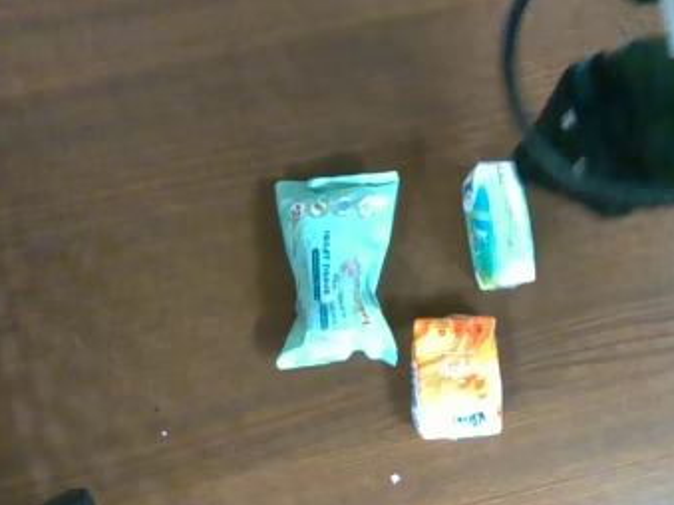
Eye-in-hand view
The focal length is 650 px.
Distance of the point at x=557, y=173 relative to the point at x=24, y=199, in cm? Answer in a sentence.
The segment joining the point at x=24, y=199 and the point at x=557, y=173 has a length of 34.8 centimeters.

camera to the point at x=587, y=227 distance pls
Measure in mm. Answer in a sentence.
Measured from the camera, the point at x=587, y=227 is 426 millimeters away.

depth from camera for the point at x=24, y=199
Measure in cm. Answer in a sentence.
The distance from the camera to the point at x=24, y=199 is 45.9 centimeters.

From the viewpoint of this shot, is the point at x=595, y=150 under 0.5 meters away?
Yes.

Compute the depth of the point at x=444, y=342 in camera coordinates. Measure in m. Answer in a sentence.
The point at x=444, y=342 sits 0.396 meters from the camera.

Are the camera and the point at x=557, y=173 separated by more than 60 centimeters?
No.

